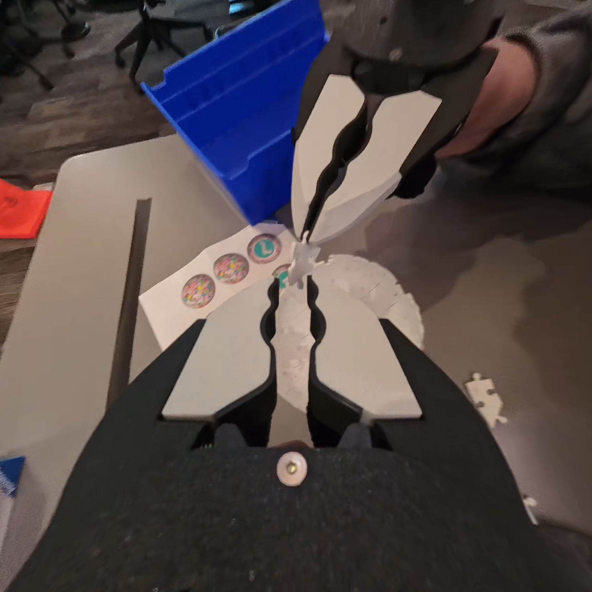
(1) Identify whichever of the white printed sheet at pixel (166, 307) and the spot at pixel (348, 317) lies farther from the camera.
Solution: the white printed sheet at pixel (166, 307)
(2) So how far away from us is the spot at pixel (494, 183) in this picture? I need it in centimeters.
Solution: 31.7 cm
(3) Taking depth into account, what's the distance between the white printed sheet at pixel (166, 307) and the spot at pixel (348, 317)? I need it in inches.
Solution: 11.2 in
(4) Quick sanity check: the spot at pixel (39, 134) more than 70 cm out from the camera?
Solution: yes
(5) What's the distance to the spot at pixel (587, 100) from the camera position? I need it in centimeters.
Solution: 19.2 cm
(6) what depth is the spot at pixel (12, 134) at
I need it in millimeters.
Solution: 1661 mm
